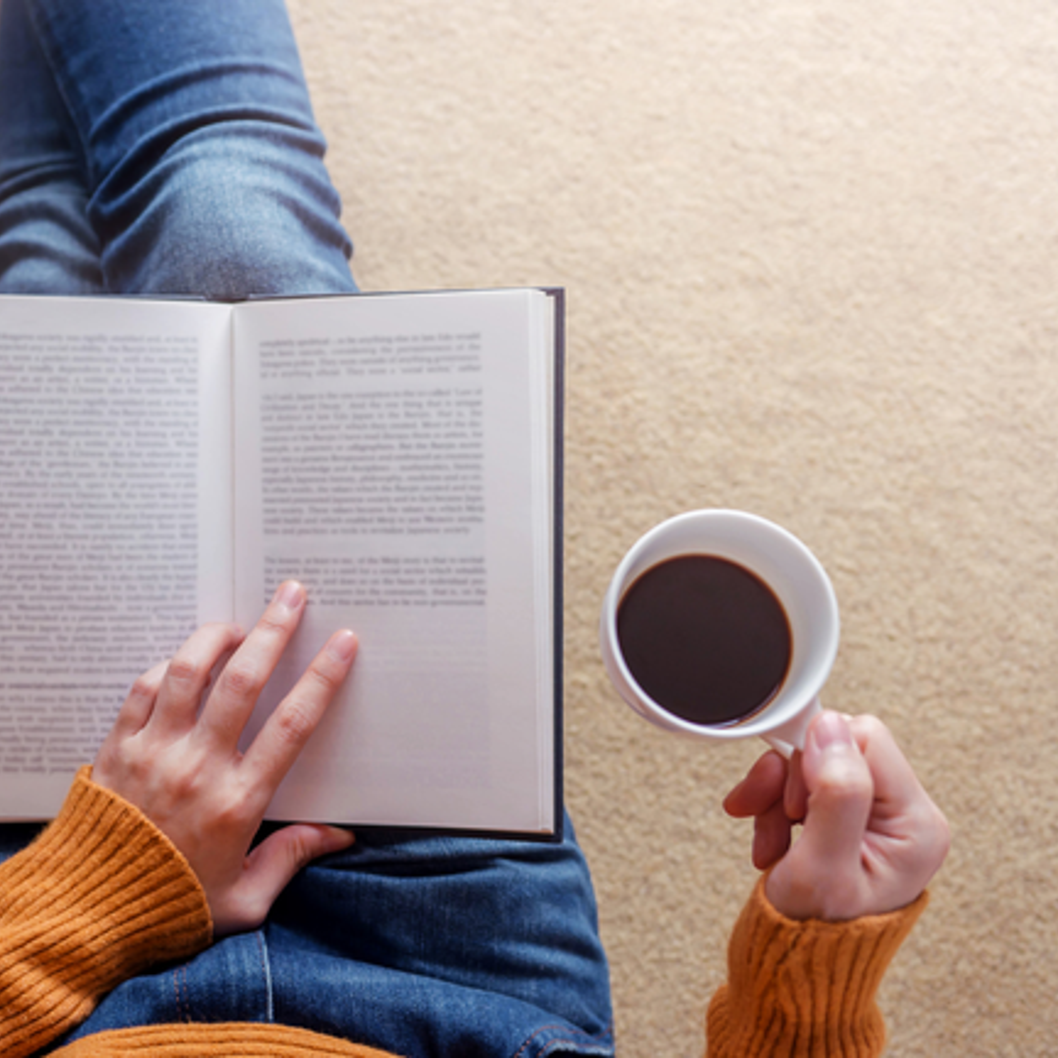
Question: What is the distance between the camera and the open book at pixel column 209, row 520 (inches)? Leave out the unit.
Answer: 19.3

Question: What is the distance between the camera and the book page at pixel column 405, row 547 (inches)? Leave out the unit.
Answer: 19.0

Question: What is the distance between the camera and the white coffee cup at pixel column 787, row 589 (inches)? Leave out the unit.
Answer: 17.4

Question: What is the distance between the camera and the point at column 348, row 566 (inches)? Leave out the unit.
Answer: 19.1

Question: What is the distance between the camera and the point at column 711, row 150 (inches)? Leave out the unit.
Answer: 27.4

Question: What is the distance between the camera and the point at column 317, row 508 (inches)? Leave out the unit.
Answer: 19.1

